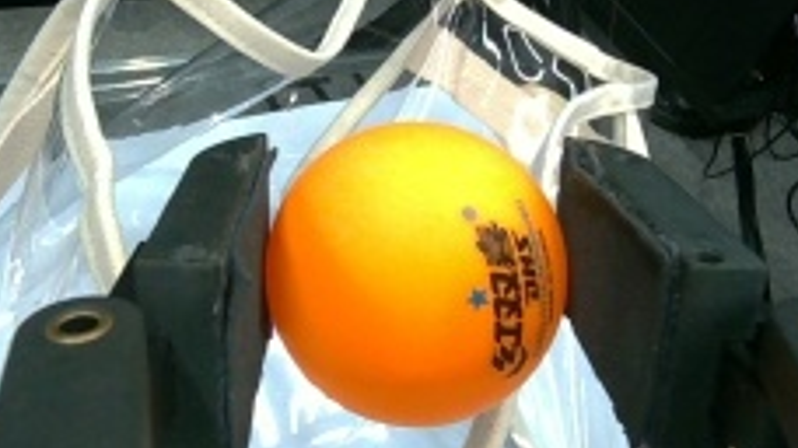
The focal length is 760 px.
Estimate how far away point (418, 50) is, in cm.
34.8
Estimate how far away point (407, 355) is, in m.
0.08
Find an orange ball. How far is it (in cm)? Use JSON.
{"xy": [411, 271], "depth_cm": 8.0}
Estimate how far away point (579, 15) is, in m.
1.48
